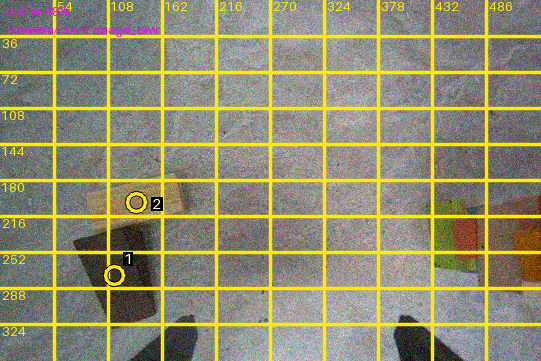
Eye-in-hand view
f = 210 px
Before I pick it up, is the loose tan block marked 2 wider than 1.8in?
no
